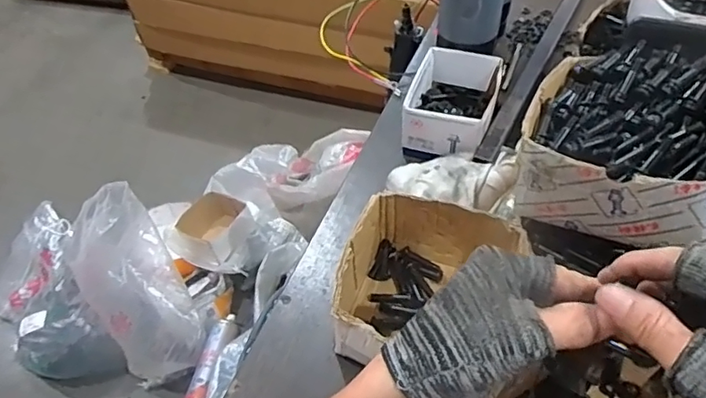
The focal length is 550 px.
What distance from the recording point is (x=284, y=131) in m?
1.851

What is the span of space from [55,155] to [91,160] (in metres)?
0.091

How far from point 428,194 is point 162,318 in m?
0.761

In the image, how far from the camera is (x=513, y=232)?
453 millimetres

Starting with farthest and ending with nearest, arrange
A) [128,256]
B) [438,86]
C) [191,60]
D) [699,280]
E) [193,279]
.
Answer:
[191,60] > [193,279] > [128,256] > [438,86] > [699,280]

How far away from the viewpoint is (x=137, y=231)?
3.546 feet

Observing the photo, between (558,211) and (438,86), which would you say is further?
(438,86)

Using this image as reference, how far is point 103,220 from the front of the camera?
3.383 ft

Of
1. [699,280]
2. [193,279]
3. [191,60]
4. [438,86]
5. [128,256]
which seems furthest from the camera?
[191,60]

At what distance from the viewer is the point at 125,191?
1.047 meters

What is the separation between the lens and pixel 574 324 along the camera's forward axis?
309 millimetres

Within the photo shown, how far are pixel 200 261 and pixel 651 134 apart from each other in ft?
3.240

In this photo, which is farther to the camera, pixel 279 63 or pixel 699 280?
pixel 279 63

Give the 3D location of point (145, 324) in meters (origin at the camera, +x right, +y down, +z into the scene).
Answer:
(-0.411, 0.249, 1.073)

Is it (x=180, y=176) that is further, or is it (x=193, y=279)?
(x=180, y=176)

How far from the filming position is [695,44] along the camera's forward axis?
487 mm

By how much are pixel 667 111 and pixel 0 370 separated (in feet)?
4.251

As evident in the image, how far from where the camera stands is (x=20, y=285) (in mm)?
1169

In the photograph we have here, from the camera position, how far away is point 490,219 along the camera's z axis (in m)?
0.467

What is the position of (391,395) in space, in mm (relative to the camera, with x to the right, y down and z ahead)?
(22, 112, 312)

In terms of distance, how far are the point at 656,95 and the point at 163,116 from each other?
156.8 centimetres

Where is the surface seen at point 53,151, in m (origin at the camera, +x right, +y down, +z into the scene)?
(-0.825, -0.131, 1.486)

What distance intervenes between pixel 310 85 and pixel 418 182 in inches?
48.48
